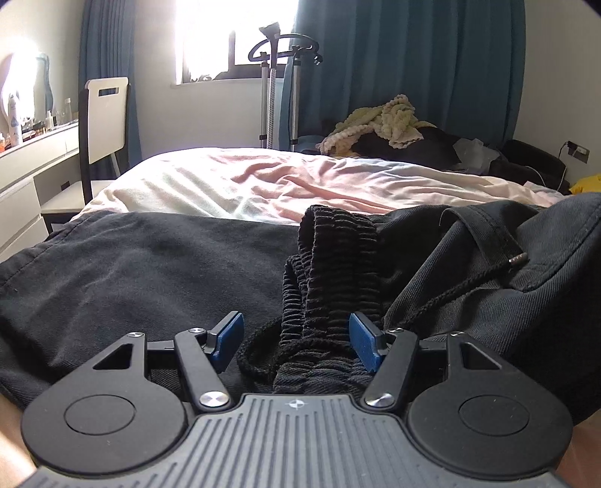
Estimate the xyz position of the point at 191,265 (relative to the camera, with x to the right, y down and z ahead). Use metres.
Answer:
(-0.096, 0.014, 0.247)

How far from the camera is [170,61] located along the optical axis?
4.404 feet

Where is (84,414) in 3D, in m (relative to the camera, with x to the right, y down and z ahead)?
(-0.051, 0.039, 0.045)

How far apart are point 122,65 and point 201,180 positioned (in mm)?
1573

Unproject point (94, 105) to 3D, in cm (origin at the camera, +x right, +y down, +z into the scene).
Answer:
(-76.5, -55.2, 75.7)

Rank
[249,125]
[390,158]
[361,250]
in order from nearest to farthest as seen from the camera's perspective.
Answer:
1. [361,250]
2. [390,158]
3. [249,125]

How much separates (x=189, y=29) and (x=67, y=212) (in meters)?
1.362

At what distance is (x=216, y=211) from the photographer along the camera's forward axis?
373 millimetres

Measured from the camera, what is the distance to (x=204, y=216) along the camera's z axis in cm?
32.4

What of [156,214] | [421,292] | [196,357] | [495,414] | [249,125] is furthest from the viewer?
[249,125]

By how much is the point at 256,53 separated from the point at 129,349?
1.615 m

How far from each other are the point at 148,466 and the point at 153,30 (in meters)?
2.056

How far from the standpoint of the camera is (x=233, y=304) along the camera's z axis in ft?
0.697

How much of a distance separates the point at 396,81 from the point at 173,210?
5.265ft

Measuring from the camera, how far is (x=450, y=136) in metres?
1.529

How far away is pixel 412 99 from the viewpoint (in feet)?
4.761

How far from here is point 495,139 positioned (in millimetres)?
1569

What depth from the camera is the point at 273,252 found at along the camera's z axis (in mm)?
279

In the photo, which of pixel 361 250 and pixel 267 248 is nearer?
pixel 361 250

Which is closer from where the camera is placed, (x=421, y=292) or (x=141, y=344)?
(x=141, y=344)

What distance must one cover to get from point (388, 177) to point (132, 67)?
174.6cm

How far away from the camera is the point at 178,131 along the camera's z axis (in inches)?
62.02

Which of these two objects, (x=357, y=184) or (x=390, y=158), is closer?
(x=357, y=184)
